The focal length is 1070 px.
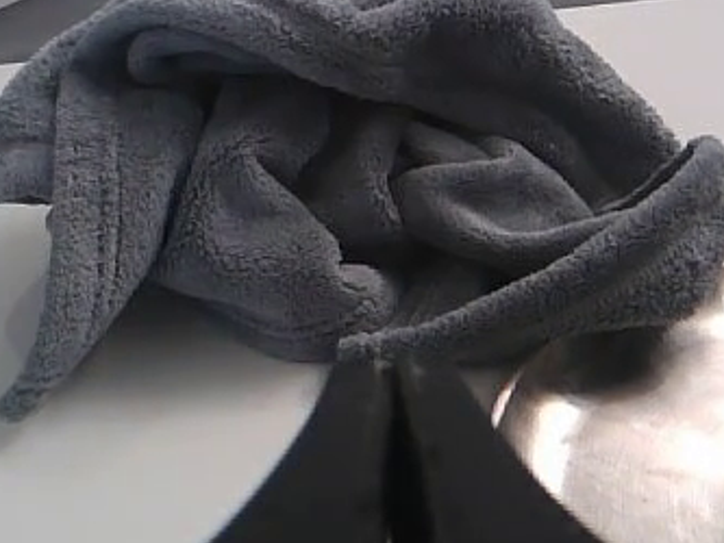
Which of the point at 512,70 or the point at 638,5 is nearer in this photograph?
the point at 512,70

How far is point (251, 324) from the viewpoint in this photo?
0.425m

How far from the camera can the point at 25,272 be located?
1.582 feet

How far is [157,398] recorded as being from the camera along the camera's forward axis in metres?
0.408

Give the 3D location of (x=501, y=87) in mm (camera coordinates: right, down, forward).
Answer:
(59, -78, 450)

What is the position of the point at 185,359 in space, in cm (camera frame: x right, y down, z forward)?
(-6.9, 3.4, 42.6)

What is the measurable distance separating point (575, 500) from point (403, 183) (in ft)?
0.490

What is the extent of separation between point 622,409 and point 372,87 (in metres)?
0.157

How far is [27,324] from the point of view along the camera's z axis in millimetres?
451

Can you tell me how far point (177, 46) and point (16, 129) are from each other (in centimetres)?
7.4

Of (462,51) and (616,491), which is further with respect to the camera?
(462,51)

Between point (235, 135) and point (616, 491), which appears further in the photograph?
point (235, 135)

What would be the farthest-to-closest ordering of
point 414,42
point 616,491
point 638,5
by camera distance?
point 638,5 → point 414,42 → point 616,491

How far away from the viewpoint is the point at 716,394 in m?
0.385

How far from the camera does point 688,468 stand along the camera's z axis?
1.176 ft

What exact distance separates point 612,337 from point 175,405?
0.167 meters

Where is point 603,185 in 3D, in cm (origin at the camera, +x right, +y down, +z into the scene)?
(10.6, -3.8, 46.8)

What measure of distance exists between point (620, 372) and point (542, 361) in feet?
0.098

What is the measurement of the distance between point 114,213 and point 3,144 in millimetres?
70

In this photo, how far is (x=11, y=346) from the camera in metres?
0.441

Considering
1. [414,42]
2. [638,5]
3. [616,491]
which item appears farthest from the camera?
[638,5]

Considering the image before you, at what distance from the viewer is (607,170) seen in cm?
46.7

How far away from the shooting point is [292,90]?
436 mm
